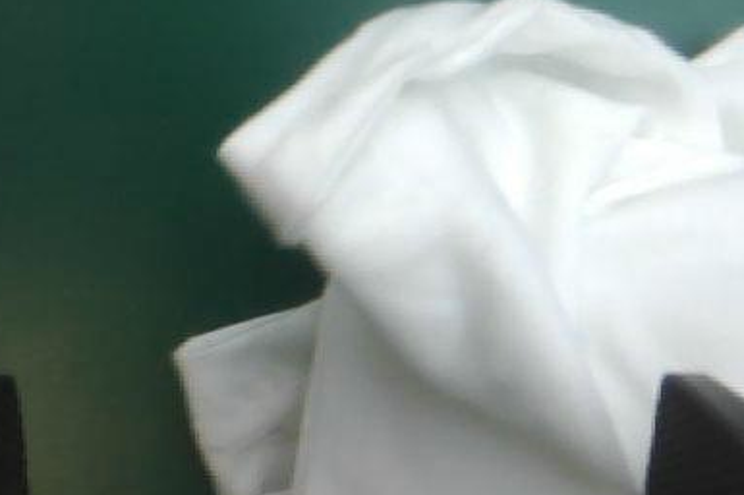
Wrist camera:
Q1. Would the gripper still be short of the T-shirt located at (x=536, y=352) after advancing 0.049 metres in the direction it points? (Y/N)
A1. N

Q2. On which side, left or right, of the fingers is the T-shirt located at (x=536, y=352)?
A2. right

